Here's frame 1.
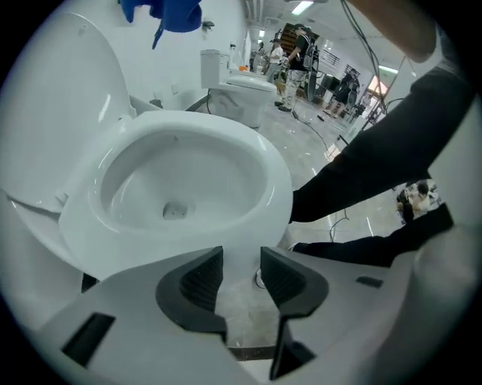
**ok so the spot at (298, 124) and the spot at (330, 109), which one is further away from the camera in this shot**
spot at (330, 109)

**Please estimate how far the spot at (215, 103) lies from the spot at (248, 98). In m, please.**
0.37

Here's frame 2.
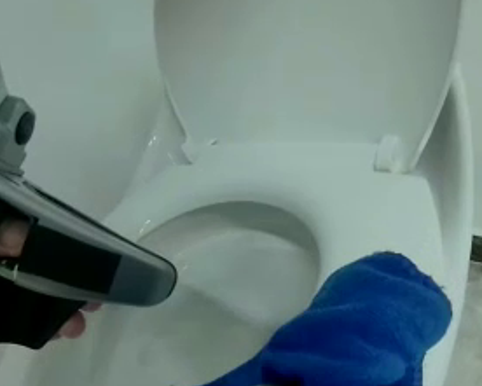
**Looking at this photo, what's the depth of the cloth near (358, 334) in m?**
0.08

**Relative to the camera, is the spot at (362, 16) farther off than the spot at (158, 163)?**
no

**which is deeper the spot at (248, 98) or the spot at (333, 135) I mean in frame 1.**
spot at (333, 135)

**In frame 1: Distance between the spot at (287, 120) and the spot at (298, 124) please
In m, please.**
0.16

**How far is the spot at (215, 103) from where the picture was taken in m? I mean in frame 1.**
0.97

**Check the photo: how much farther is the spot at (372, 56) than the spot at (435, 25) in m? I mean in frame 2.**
0.05

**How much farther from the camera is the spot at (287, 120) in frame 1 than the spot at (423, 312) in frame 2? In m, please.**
1.32

